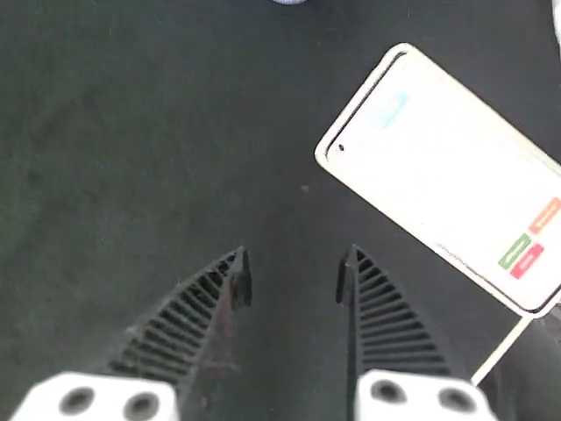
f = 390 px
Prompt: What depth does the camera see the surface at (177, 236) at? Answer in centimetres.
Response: Around 23.2 cm

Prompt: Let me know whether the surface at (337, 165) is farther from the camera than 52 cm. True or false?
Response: False

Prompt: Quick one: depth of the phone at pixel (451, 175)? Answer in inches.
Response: Around 8.8 in

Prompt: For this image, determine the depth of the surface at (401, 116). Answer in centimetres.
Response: Around 22.1 cm

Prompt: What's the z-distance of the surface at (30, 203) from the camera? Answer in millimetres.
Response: Around 231 mm

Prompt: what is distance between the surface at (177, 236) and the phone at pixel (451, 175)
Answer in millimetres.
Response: Around 162 mm

